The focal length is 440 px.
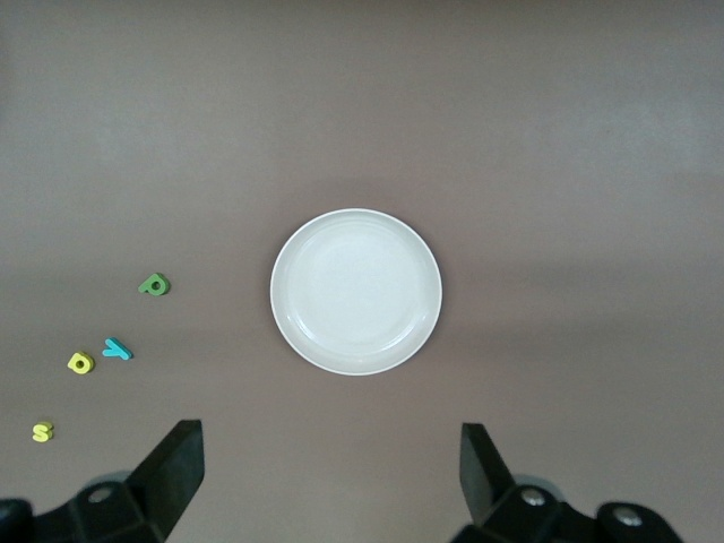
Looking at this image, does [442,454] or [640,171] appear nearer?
[640,171]

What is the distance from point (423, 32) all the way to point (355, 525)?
2.042ft

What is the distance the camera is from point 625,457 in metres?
0.56

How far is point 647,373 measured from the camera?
543 mm

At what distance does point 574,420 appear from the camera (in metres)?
0.56

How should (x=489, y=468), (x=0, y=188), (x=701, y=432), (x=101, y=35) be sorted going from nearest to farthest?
(x=489, y=468), (x=101, y=35), (x=0, y=188), (x=701, y=432)

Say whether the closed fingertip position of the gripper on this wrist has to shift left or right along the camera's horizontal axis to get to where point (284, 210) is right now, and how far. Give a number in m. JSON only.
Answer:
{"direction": "left", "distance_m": 0.084}

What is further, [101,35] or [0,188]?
[0,188]

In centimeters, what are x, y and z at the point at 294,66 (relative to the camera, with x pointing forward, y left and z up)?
(48.5, 7.8, 23.1)

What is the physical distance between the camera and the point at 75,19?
0.48 meters

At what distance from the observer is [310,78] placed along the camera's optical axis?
0.49 metres

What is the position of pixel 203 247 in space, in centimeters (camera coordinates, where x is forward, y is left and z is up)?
(52.4, 19.4, 3.1)

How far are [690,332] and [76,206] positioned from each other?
76.0 centimetres

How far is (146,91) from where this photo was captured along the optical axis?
0.49 metres

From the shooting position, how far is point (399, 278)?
0.52 metres

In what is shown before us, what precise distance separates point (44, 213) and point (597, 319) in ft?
2.23

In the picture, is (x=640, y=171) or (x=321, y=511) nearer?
(x=640, y=171)

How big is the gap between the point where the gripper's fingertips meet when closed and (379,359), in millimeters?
373

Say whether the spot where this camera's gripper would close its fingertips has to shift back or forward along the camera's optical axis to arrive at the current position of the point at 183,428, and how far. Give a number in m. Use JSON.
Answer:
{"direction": "back", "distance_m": 0.022}

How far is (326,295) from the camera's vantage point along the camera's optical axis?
528mm

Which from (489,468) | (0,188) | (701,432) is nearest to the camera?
(489,468)

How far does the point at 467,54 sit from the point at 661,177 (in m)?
0.26

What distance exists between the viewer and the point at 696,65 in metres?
0.48

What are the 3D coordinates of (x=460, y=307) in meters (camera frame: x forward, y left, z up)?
(0.531, -0.116, -0.041)

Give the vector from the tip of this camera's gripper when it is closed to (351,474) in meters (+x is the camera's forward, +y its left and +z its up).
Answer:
(0.412, 0.007, -0.206)

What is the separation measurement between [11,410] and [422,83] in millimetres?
661

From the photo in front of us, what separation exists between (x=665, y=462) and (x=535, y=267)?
12.46 inches
